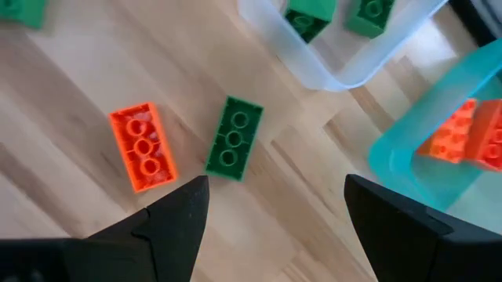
Using the wrist camera's axes, express the position of the red block at pixel x=143, y=146 relative to the dark green block at pixel x=234, y=136 as left/right, up/down and forward/back distances.
A) right: 7 cm; down: 1 cm; back: 1 cm
B) left: 7 cm; down: 1 cm; back: 1 cm
-> B) left: 7 cm; down: 1 cm; back: 1 cm
Compared to the teal bin at pixel x=408, y=157, is the red block at pixel x=143, y=146 more to the left or to the right in this photo?
A) left
B) right
-> A) left
Is the red block at pixel x=143, y=146 more than 2 cm in width?
A) Yes
B) No
-> A) Yes
Is the dark green block at pixel x=234, y=136 too wide relative to a 1 cm gripper opening?
A) Yes
B) No
-> A) Yes
